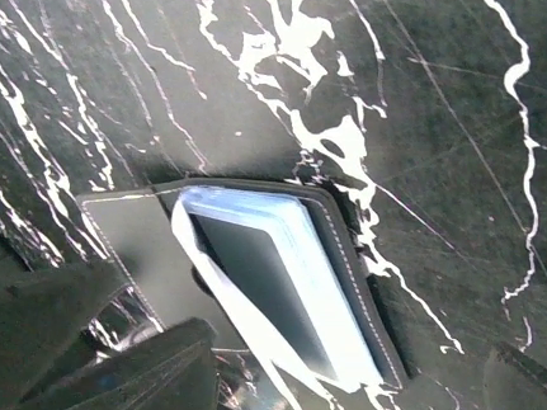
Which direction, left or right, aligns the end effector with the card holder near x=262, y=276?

left

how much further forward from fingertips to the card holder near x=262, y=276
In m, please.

approx. 0.063 m

